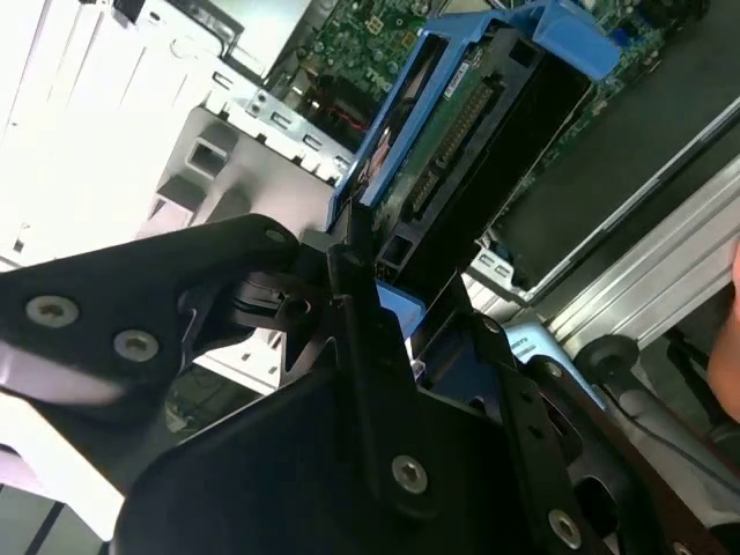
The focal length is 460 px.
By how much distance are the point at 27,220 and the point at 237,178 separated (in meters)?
0.239

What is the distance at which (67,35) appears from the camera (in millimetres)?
391

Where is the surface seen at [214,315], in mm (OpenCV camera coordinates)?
(-35, 9, 103)

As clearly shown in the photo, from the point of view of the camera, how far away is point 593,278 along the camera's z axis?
1.065 ft

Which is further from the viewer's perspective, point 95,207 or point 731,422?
point 731,422

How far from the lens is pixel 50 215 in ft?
1.575

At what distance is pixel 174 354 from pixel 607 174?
361 mm

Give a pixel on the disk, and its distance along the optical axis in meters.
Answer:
(470, 134), 0.123 meters

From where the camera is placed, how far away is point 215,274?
95 mm

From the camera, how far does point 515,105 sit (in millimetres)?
117

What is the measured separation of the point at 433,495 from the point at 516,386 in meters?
0.040

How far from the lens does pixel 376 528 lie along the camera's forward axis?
0.063 metres

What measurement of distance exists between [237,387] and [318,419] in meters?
1.761

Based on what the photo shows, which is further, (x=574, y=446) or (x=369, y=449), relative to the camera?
(x=574, y=446)

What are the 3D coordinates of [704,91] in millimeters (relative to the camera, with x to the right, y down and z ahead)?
(231, -125, 310)

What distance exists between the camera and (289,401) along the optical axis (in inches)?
3.04

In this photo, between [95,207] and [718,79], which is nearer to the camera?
[718,79]

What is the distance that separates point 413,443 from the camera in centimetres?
7.2
